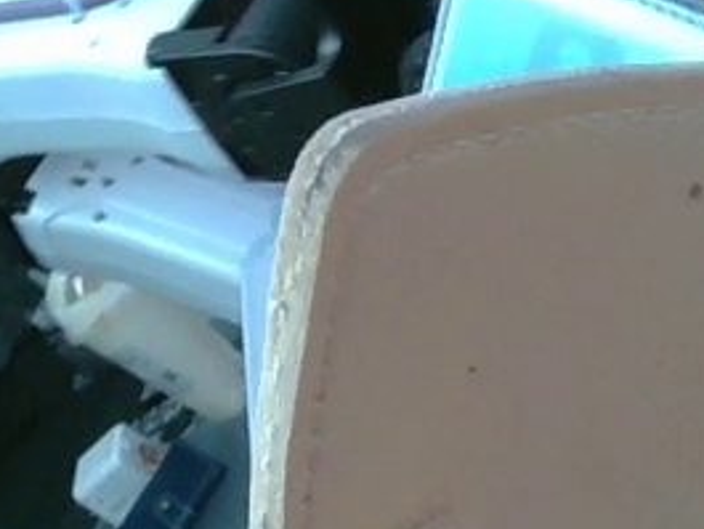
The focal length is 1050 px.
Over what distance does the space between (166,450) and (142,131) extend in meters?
0.578

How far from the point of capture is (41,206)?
47.3 cm

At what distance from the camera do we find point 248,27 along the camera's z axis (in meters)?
0.318

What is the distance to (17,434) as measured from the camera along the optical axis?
174.10 inches

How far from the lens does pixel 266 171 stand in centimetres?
33.6

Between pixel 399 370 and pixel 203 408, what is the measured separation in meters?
0.782

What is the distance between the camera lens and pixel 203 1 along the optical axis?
34.4 cm

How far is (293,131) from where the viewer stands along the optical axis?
312 millimetres

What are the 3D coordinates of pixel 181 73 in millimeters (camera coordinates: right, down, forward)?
(-53, -58, 327)

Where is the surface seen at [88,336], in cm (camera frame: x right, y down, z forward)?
(-20.1, 5.5, 79.1)

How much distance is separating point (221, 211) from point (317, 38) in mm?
176

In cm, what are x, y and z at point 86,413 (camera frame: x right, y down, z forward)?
(-102.5, 57.3, 395.9)

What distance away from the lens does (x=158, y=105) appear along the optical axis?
13.60 inches

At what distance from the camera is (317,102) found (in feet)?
0.980

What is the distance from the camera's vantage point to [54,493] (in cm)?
367.6
